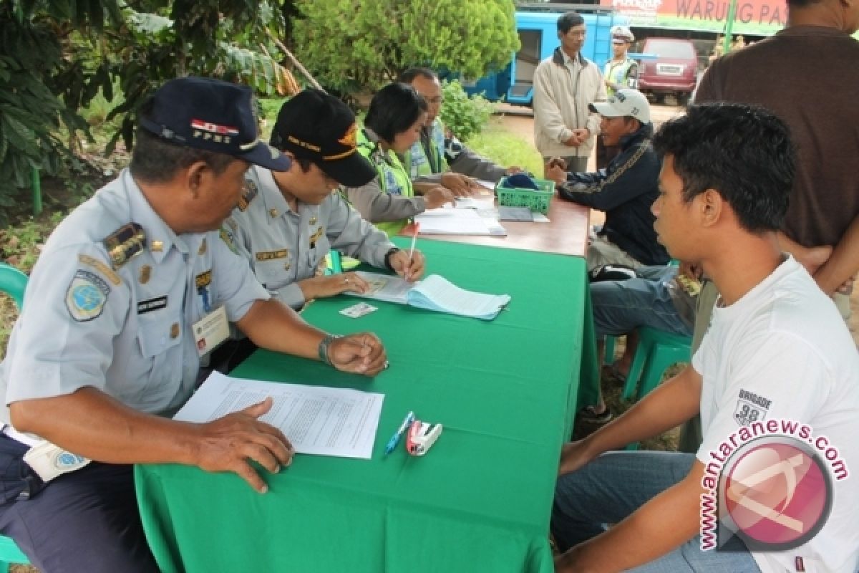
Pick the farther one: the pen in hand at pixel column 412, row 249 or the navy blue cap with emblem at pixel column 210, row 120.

the pen in hand

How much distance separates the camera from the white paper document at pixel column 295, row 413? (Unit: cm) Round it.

140 centimeters

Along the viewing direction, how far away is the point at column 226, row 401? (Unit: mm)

1427 millimeters

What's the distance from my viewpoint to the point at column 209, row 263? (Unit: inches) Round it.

62 inches

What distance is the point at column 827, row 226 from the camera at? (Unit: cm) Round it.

170 centimeters

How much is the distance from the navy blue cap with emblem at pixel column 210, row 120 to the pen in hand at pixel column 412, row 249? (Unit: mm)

658 millimeters

